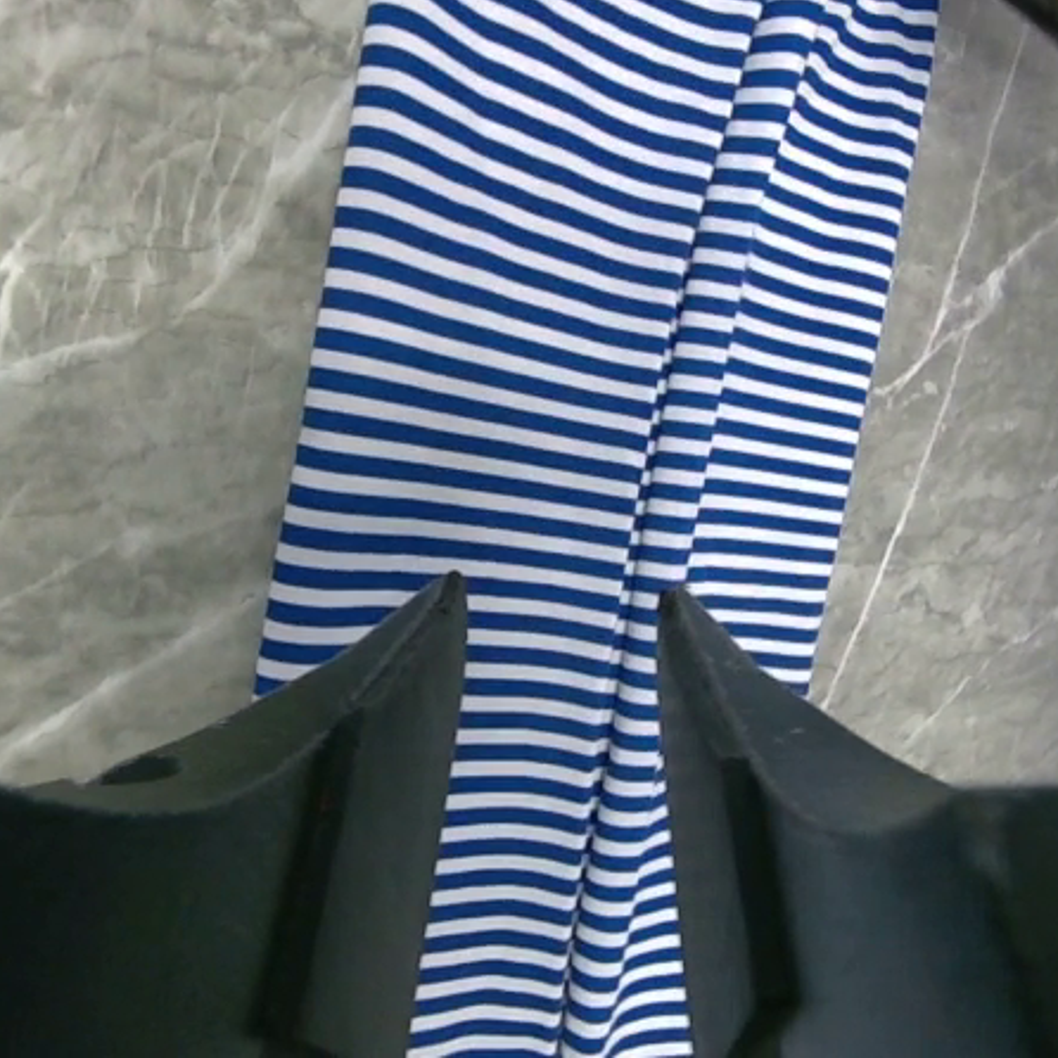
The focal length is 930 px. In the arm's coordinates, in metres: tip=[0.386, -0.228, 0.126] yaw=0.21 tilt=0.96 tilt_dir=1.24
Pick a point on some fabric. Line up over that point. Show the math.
Fabric: at (634, 134)
Going straight down, the gripper lands at: (332, 528)
Gap right in the image ≈ 0.086 m
Gap up in the image ≈ 0.106 m
Image right, in the arm's axes = (cos(yaw), sin(yaw)) = (cos(0.21), sin(0.21)) = (0.978, 0.208)
Image up, in the arm's axes = (-sin(yaw), cos(yaw)) = (-0.208, 0.978)
Move = gap right × image right + gap up × image up = 0.086 × (0.978, 0.208) + 0.106 × (-0.208, 0.978) = (0.062, 0.122) m
Goal = tip + move = (0.386, -0.228) + (0.062, 0.122) = (0.448, -0.106) m
Distance to move = √(0.062² + 0.122²) = 0.137 m
Lined up before moving (within 0.02 m)? 0.137 ≥ 0.02, so no
